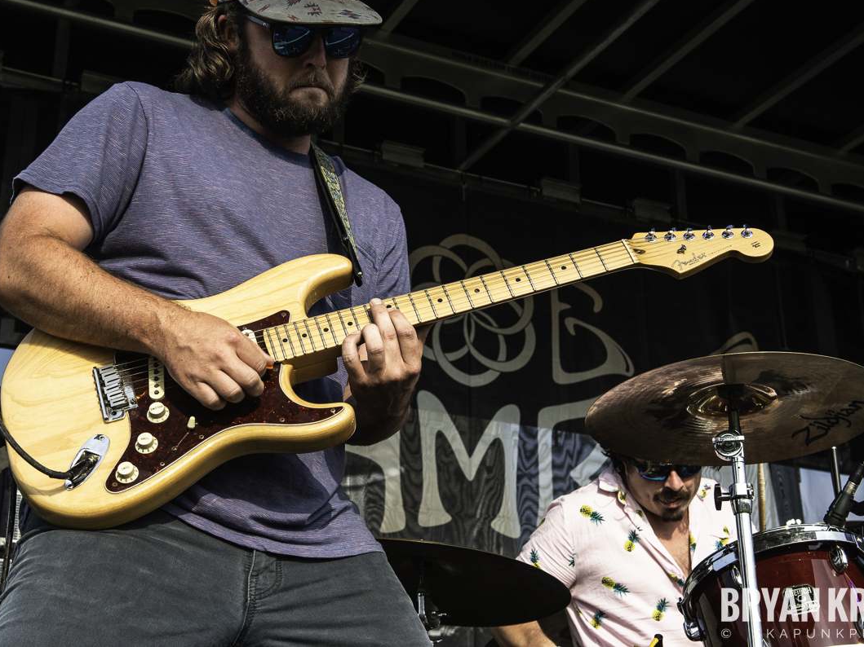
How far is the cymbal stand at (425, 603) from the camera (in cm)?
398.6
